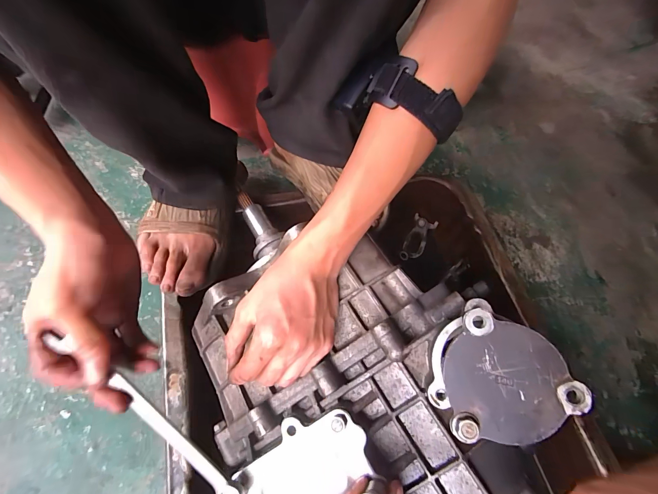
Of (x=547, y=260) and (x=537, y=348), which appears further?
(x=547, y=260)

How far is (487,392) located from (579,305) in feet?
1.35

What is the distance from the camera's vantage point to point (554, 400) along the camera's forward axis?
20.1 cm

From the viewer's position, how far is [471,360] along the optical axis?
0.709 ft

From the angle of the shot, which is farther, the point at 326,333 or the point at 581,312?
the point at 581,312

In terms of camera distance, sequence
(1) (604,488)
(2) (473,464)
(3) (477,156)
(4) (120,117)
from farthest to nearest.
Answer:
(3) (477,156), (2) (473,464), (4) (120,117), (1) (604,488)

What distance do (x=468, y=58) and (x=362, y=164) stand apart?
99mm

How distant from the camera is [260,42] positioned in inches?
17.44

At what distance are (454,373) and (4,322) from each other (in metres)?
0.59

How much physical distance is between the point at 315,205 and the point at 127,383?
0.926ft

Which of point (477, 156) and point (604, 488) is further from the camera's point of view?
point (477, 156)

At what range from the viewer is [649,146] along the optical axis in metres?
0.65

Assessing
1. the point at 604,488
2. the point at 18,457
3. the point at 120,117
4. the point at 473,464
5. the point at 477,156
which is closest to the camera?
the point at 604,488

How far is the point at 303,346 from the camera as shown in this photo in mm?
245

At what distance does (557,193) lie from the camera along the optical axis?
1.896 ft

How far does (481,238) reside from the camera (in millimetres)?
437

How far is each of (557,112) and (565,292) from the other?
1.380 feet

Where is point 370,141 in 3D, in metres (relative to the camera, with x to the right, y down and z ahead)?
(0.032, -0.082, 0.248)

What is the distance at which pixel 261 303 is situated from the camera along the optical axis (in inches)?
10.00

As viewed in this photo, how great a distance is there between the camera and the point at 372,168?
0.25 meters

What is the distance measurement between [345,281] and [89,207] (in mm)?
225

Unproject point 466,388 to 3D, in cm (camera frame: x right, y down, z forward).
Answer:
(9.2, 9.5, 21.2)

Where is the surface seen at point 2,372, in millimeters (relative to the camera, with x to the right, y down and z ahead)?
(-432, 166, 421)
